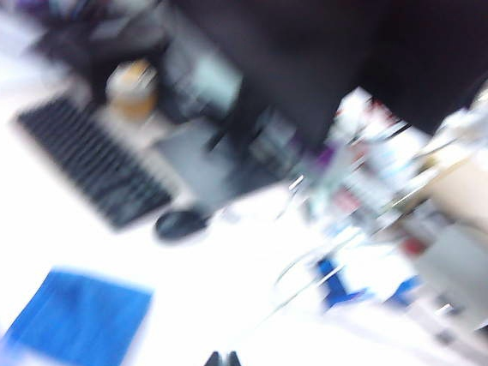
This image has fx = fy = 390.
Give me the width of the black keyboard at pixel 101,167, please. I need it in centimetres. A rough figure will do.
Maybe 11 centimetres.

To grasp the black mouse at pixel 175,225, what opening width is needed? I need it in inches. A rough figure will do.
Close to 2 inches.

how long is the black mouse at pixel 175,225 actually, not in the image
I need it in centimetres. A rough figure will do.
close to 9 centimetres

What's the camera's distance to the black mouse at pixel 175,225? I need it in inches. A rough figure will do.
The depth is 27 inches.

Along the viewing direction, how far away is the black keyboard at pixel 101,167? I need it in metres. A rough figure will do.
Depth: 0.73 metres.

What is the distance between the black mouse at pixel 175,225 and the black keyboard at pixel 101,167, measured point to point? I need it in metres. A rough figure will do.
Close to 0.19 metres.

